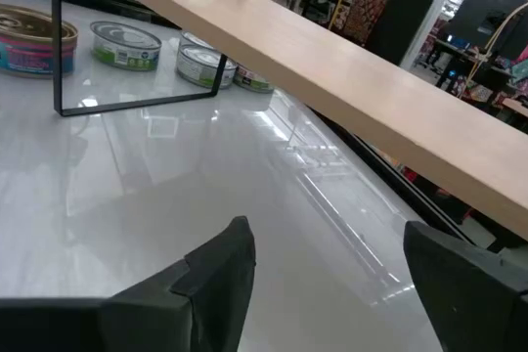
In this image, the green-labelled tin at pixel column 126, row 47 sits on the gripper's left.
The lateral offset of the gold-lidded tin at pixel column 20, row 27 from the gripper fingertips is 31 cm left.
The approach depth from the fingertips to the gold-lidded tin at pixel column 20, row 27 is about 26 cm.
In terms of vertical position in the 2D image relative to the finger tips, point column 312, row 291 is further down.
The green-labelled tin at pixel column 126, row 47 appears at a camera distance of 41 cm.
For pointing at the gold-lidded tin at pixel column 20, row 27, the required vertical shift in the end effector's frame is up.
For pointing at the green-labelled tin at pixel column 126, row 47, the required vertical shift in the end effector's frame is up.
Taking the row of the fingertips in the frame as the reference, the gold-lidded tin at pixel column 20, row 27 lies above it.
